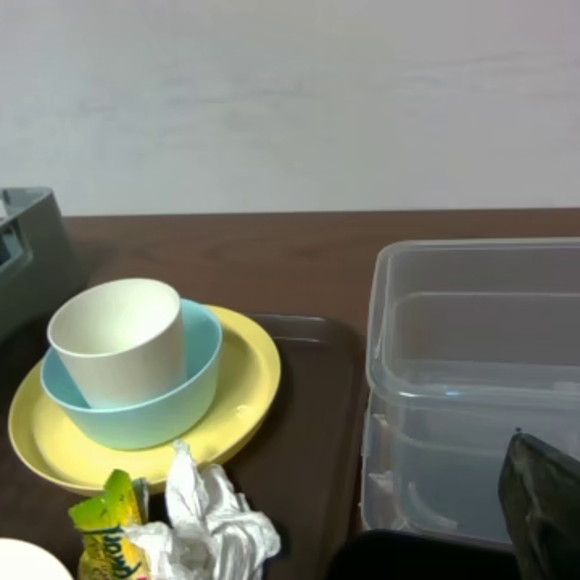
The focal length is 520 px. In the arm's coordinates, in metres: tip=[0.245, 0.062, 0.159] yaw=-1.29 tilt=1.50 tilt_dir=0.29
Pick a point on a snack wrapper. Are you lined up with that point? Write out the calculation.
Snack wrapper: pixel (110, 513)
Going straight down, the gripper lands: below the image
Error right in the image ≈ -0.091 m
Error up in the image ≈ 0.110 m
Image right, in the arm's axes = (cos(yaw), sin(yaw)) = (cos(-1.29), sin(-1.29)) = (0.277, -0.961)
Image up, in the arm's axes = (-sin(yaw), cos(yaw)) = (0.961, 0.277)
Move = error right * image right + error up * image up = -0.091 * (0.277, -0.961) + 0.110 * (0.961, 0.277) = (0.081, 0.118) m
Target = tip + move = (0.245, 0.062) + (0.081, 0.118) = (0.326, 0.180) m
Length of the move = sqrt(0.081^2 + 0.118^2) = 0.143 m
Lined up (within 0.02 m)? 0.143 >= 0.02, so no
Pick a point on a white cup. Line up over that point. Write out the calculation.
White cup: pixel (118, 327)
Going straight down, the gripper lands: below the image
Error right in the image ≈ -0.092 m
Error up in the image ≈ 0.205 m
Image right, in the arm's axes = (cos(yaw), sin(yaw)) = (cos(-1.29), sin(-1.29)) = (0.277, -0.961)
Image up, in the arm's axes = (-sin(yaw), cos(yaw)) = (0.961, 0.277)
Move = error right * image right + error up * image up = -0.092 * (0.277, -0.961) + 0.205 * (0.961, 0.277) = (0.172, 0.145) m
Target = tip + move = (0.245, 0.062) + (0.172, 0.145) = (0.417, 0.207) m
Length of the move = sqrt(0.172^2 + 0.145^2) = 0.225 m
Lined up to begin with (within 0.02 m)? 0.225 >= 0.02, so no
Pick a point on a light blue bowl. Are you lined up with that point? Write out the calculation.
Light blue bowl: pixel (139, 426)
Going straight down, the gripper lands: below the image
Error right in the image ≈ -0.083 m
Error up in the image ≈ 0.162 m
Image right, in the arm's axes = (cos(yaw), sin(yaw)) = (cos(-1.29), sin(-1.29)) = (0.277, -0.961)
Image up, in the arm's axes = (-sin(yaw), cos(yaw)) = (0.961, 0.277)
Move = error right * image right + error up * image up = -0.083 * (0.277, -0.961) + 0.162 * (0.961, 0.277) = (0.133, 0.125) m
Target = tip + move = (0.245, 0.062) + (0.133, 0.125) = (0.378, 0.187) m
Length of the move = sqrt(0.133^2 + 0.125^2) = 0.183 m
Lined up (within 0.02 m)? 0.183 >= 0.02, so no
